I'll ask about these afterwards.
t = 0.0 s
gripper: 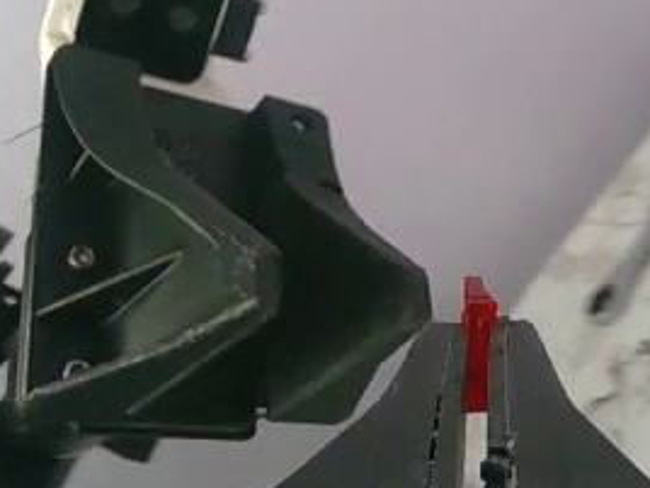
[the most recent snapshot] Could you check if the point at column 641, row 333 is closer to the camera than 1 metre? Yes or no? Yes
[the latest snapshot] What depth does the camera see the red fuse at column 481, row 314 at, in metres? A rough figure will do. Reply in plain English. 0.14 metres from the camera.
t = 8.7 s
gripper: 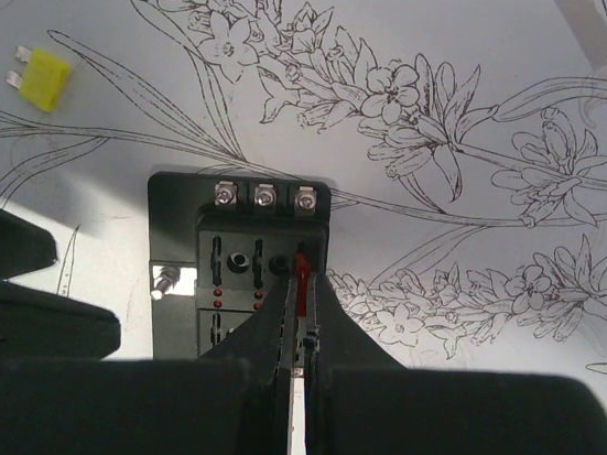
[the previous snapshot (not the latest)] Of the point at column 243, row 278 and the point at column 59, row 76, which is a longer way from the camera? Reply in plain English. Probably the point at column 59, row 76.
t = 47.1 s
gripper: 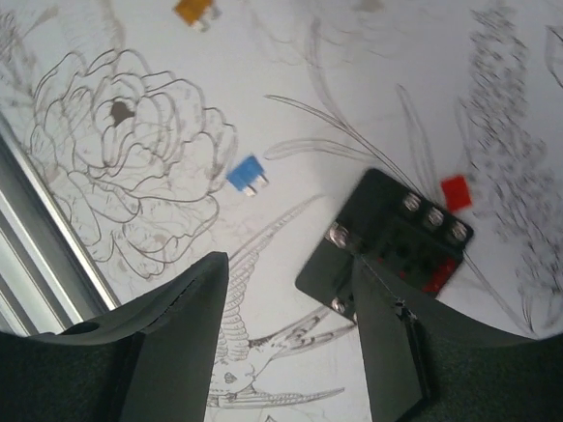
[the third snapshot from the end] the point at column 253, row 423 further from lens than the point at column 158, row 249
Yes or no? Yes
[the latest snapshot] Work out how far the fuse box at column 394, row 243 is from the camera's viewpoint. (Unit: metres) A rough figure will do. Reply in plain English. 0.20 metres from the camera.
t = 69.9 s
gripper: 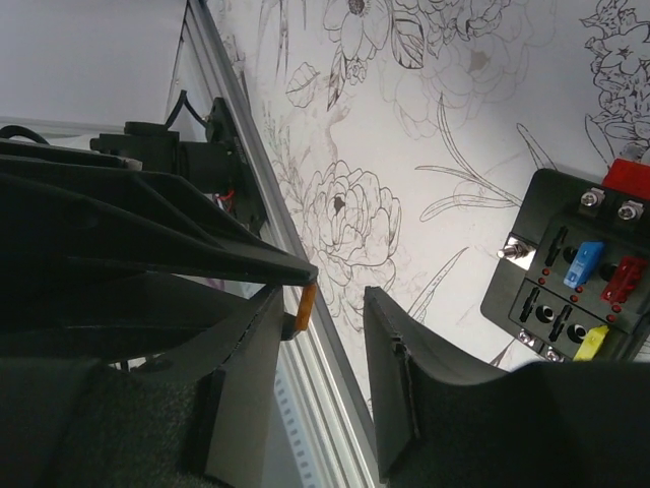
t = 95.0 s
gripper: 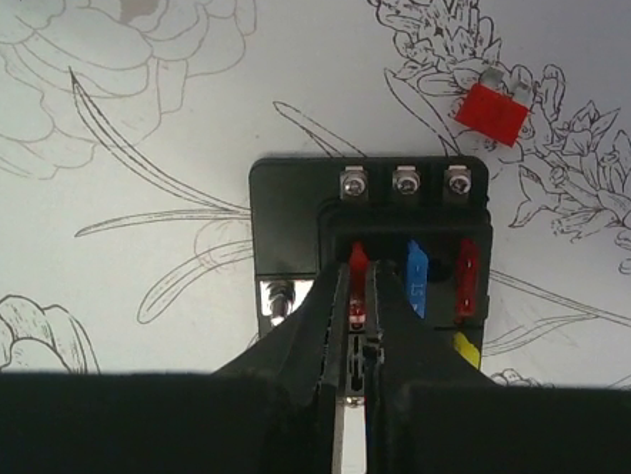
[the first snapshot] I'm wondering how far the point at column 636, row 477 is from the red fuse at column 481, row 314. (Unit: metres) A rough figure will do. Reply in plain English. Estimated: 0.06 metres.
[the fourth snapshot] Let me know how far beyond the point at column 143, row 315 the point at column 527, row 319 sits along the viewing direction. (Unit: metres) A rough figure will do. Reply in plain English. 0.06 metres more distance.
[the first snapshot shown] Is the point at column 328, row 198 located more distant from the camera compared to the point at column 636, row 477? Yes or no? Yes
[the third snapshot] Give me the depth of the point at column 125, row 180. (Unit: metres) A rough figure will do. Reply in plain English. Close to 0.24 metres.
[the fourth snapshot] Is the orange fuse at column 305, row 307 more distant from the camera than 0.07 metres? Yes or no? Yes
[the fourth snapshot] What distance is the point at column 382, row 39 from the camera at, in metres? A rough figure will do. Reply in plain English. About 0.28 metres.
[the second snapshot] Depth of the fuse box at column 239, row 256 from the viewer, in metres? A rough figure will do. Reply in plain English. Looks like 0.16 metres.
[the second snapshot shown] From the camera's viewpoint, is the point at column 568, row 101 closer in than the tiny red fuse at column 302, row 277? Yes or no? No
